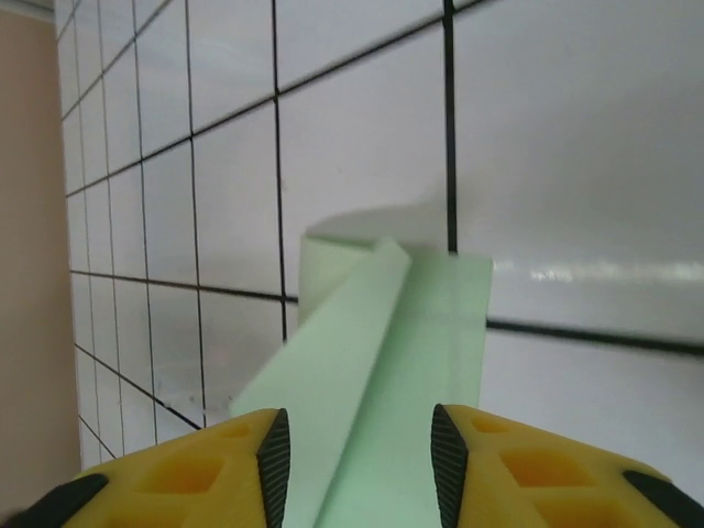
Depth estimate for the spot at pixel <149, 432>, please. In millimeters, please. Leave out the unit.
384
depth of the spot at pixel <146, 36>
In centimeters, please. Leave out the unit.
33.3
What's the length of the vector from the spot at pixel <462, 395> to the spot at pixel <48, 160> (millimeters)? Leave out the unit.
684
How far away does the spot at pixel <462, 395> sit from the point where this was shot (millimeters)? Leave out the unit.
145
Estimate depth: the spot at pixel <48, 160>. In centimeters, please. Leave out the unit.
60.7
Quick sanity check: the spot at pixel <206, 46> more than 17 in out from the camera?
no
